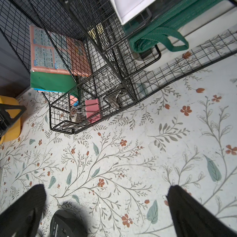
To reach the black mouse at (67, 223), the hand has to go left.
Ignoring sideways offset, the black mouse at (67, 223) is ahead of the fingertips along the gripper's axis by 0.081 m.
